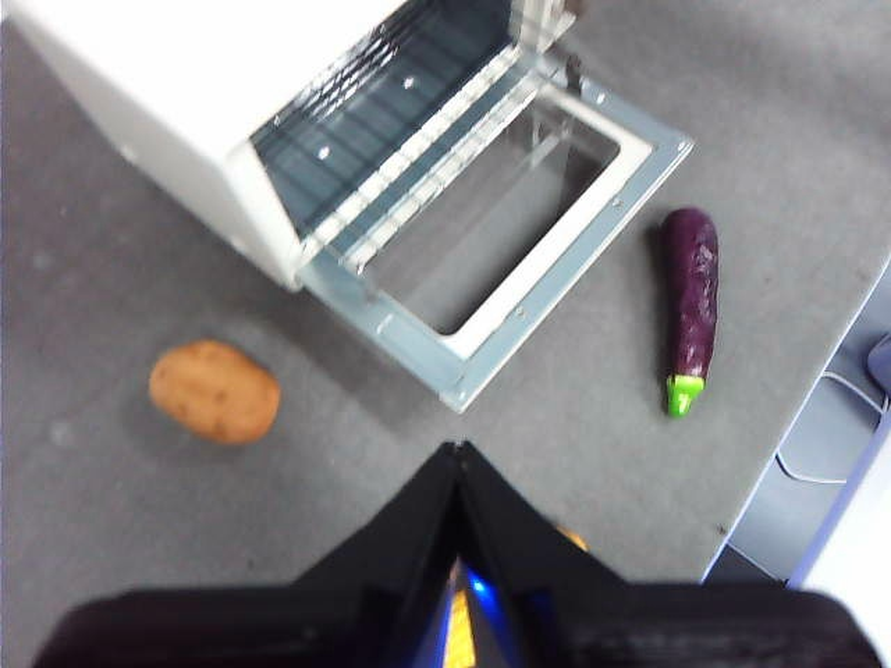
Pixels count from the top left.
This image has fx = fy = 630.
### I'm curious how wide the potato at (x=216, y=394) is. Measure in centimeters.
9.1 cm.

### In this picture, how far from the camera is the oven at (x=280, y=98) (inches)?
12.8 in.

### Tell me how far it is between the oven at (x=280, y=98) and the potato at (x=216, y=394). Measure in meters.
0.207 m.

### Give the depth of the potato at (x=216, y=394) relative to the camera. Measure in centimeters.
43.2 cm.

